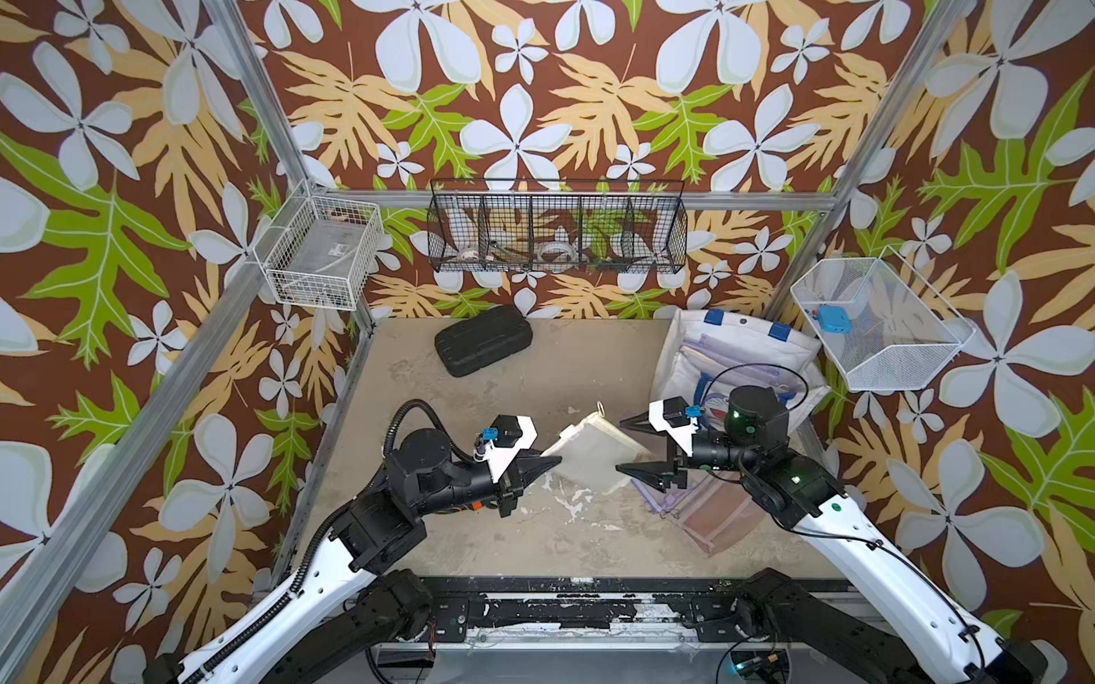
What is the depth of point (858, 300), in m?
0.91
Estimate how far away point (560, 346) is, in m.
1.20
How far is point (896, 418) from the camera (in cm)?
80.3
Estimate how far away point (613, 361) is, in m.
1.15
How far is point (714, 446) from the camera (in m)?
0.58
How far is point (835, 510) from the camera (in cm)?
48.7
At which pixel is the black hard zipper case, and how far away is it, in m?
(505, 329), 1.143 m
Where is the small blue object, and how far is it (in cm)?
(832, 318), 87.3 cm
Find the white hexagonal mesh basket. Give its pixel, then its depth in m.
(901, 336), 0.787 m
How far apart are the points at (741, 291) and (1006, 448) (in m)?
0.67
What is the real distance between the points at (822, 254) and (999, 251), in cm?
43.1
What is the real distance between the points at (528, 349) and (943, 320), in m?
0.86
